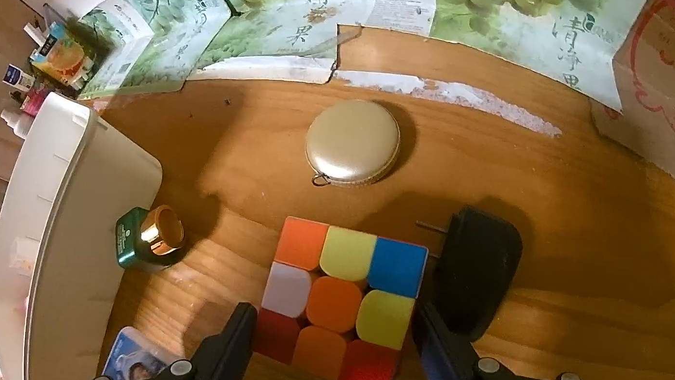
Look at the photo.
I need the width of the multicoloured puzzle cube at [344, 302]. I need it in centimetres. Something like 5.2 centimetres.
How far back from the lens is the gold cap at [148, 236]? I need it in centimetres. Estimated at 15.9 centimetres.
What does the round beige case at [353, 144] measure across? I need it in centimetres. Maybe 5.3 centimetres.
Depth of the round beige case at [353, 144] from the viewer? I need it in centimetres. It's about 15.7 centimetres away.
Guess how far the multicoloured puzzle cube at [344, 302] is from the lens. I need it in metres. Its depth is about 0.098 metres.
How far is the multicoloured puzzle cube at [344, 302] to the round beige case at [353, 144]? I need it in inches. Best guess: 3.6 inches.
